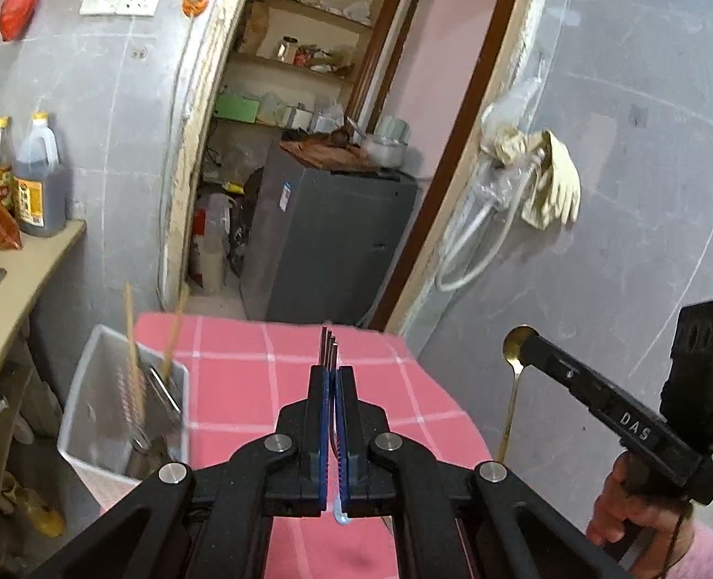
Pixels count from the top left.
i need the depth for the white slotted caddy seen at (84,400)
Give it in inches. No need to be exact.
6
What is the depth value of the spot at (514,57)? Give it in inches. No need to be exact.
27
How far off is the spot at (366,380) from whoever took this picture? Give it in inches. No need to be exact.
19
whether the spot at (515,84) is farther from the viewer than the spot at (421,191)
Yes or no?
No.
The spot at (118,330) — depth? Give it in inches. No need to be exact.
29
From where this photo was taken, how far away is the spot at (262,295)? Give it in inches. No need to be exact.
55
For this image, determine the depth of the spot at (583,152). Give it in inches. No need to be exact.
26
